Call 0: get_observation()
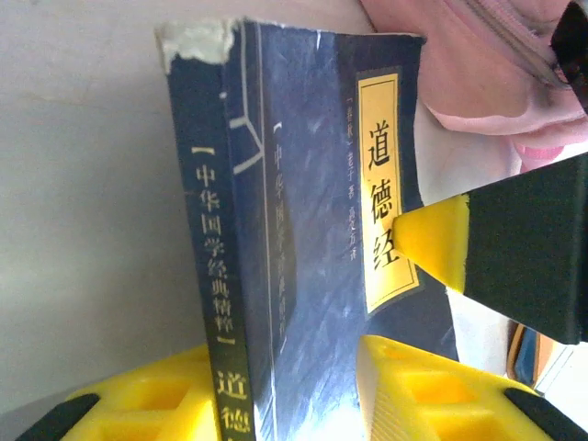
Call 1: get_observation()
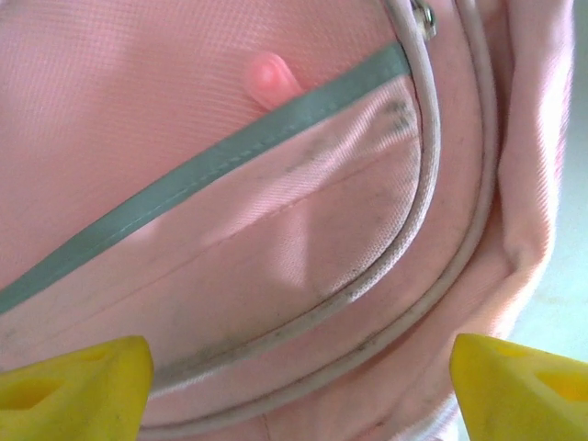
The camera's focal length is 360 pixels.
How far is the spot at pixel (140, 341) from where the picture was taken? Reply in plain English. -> The estimated depth of the spot at pixel (140, 341) from the camera is 9.0cm.
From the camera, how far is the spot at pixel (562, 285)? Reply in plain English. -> The spot at pixel (562, 285) sits 17.2cm from the camera.
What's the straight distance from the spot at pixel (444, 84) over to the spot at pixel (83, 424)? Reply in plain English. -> The 3D distance between the spot at pixel (444, 84) and the spot at pixel (83, 424) comes to 12.8cm.
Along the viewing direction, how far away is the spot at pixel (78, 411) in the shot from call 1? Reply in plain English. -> The spot at pixel (78, 411) in the shot from call 1 appears at a camera distance of 6.5cm.
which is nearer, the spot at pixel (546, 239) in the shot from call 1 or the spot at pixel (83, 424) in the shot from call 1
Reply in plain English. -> Measured from the camera, the closer of the spot at pixel (546, 239) in the shot from call 1 and the spot at pixel (83, 424) in the shot from call 1 is the spot at pixel (83, 424) in the shot from call 1.
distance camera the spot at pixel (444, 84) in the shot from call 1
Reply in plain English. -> The depth of the spot at pixel (444, 84) in the shot from call 1 is 11.4cm.
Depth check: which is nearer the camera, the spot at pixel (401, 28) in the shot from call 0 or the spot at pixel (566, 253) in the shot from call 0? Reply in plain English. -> Of the spot at pixel (401, 28) in the shot from call 0 and the spot at pixel (566, 253) in the shot from call 0, the one in front from the camera's view is the spot at pixel (566, 253) in the shot from call 0.
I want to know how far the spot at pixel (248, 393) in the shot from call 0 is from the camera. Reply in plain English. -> The depth at the spot at pixel (248, 393) in the shot from call 0 is 6.3cm.
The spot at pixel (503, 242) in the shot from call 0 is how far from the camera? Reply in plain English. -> The photo places the spot at pixel (503, 242) in the shot from call 0 at a depth of 12.1cm.
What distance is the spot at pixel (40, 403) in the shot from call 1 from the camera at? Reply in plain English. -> Along the camera's viewing axis, the spot at pixel (40, 403) in the shot from call 1 is 6.2cm out.
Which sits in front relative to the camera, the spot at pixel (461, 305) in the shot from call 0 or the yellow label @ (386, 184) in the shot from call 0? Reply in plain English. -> Between the yellow label @ (386, 184) in the shot from call 0 and the spot at pixel (461, 305) in the shot from call 0, the nearer to the camera turns out to be the yellow label @ (386, 184) in the shot from call 0.
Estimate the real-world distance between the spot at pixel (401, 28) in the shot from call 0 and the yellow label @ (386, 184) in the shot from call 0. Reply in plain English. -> Measured point to point, the spot at pixel (401, 28) in the shot from call 0 and the yellow label @ (386, 184) in the shot from call 0 are 6.1cm apart.
